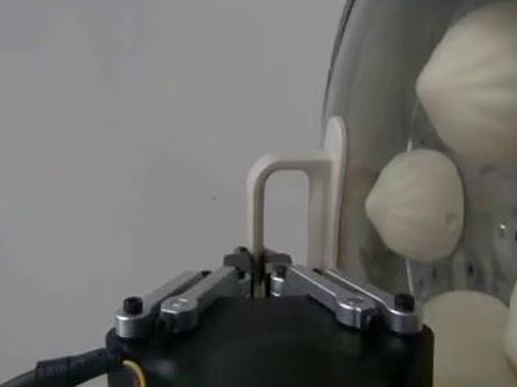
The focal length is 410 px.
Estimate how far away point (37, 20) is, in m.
0.50
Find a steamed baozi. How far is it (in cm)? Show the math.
Location: (414, 202)
Endpoints: (396, 252), (444, 156)
Span in the image = sqrt((444 - 396)^2 + (252 - 156)^2) = 107 px
Real span: about 7.3 cm
Distance from the camera = focal length * real span / span in the image = 410 * 7.3 / 107 = 28.0 cm
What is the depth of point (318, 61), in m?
0.52
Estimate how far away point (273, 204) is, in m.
0.55
